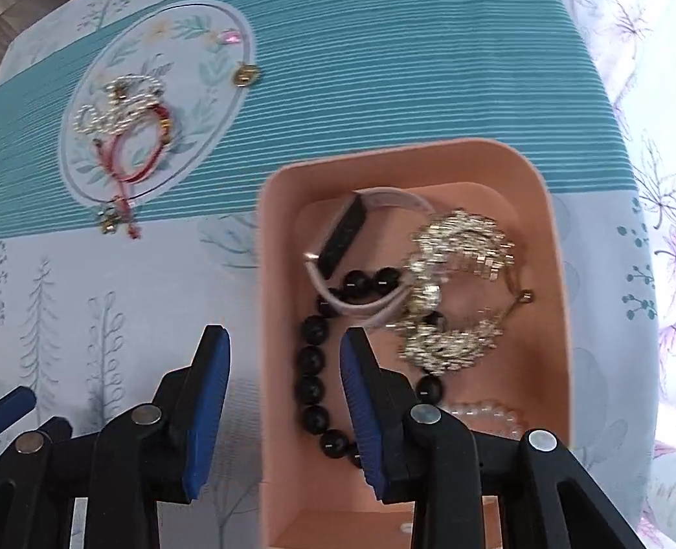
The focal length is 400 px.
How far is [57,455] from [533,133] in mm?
248

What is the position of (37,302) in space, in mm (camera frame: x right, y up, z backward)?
(-245, -28, -258)

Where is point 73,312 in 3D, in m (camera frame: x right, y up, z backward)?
(-0.194, -0.032, -0.246)

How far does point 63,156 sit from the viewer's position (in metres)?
0.28

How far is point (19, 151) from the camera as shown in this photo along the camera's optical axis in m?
0.30

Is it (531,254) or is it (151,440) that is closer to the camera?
(151,440)

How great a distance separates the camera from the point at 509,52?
0.21 metres

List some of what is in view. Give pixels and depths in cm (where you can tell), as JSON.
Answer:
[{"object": "pink tray", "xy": [555, 251], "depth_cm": 14.3}, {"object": "gold necklace", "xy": [453, 290]}, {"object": "watch", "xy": [341, 235], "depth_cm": 19.0}, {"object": "pearl bracelet", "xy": [487, 412]}, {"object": "black bead bracelet", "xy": [311, 381]}]

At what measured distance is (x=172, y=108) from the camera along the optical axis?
255mm

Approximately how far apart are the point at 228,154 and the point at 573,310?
0.22 meters

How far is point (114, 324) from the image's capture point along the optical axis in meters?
0.24

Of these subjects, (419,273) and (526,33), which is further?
(526,33)

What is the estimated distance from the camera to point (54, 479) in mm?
57

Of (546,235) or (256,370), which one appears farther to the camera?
(256,370)

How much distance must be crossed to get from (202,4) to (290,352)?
29.9 cm

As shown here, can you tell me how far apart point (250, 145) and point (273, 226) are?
8.3 centimetres

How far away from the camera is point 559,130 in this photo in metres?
0.19

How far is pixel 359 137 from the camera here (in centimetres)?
21.9
